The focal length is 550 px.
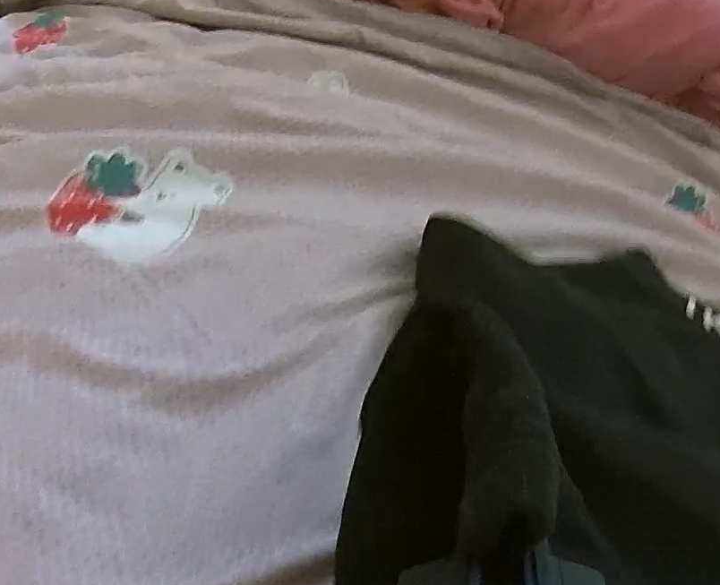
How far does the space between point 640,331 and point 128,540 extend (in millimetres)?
250

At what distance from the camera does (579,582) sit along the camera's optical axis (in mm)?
81

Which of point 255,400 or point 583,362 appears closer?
point 255,400

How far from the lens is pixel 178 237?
0.256m

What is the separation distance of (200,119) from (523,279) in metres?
0.220

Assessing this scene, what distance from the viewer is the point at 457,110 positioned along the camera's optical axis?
0.410m

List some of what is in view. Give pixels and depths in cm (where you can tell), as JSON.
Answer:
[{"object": "black shirt", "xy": [681, 448]}, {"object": "pale pink bed sheet", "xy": [54, 448], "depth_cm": 16.8}]

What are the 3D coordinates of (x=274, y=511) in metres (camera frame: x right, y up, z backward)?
(-0.031, -0.070, -0.170)

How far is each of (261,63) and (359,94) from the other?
0.083 metres

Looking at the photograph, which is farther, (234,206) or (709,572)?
(234,206)

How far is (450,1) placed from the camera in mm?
441

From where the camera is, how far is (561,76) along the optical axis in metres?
0.460

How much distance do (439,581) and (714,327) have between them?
11.32 inches

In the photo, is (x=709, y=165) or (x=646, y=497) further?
(x=709, y=165)

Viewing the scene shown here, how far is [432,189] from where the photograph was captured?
322 mm

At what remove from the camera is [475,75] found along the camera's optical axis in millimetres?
457

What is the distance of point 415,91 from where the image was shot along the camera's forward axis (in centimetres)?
41.9

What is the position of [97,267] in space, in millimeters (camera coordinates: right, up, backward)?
(-121, 16, -233)
